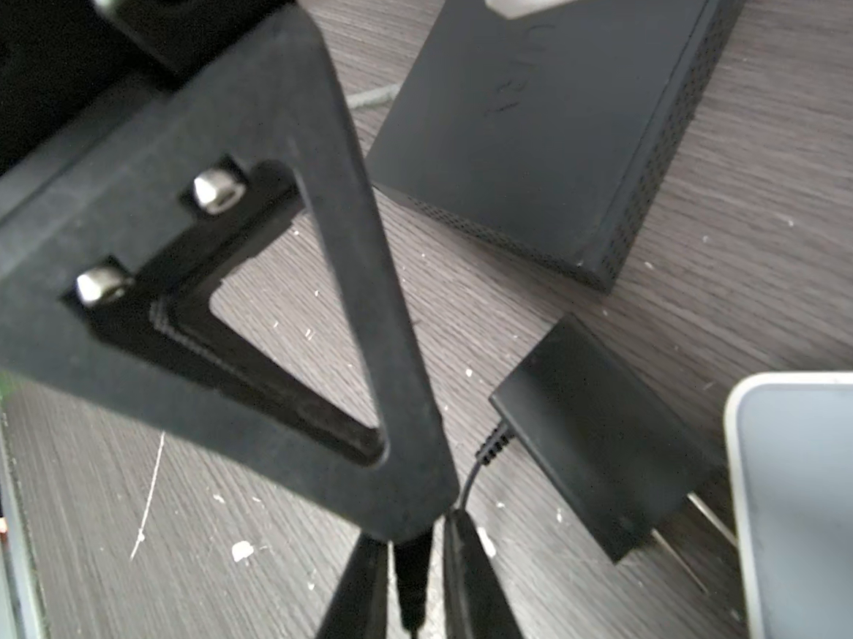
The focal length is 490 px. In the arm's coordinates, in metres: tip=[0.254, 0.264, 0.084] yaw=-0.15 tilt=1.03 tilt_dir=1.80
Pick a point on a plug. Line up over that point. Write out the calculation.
Plug: pixel (413, 583)
Where the gripper would land: (535, 519)
Error right in the picture: about 0.000 m
Error up in the picture: about -0.008 m
Picture right, in the arm's axes = (cos(yaw), sin(yaw)) = (cos(-0.15), sin(-0.15)) = (0.989, -0.149)
Picture up, in the arm's axes = (-sin(yaw), cos(yaw)) = (0.149, 0.989)
Move = error right * picture right + error up * picture up = 0.000 * (0.989, -0.149) + (-0.008) * (0.149, 0.989) = (-0.001, -0.008) m
Target = tip + move = (0.254, 0.264) + (-0.001, -0.008) = (0.253, 0.256) m
Length of the move = sqrt((-0.001)^2 + (-0.008)^2) = 0.008 m
Lined up to begin with (within 0.02 m)? 0.008 < 0.02, so yes
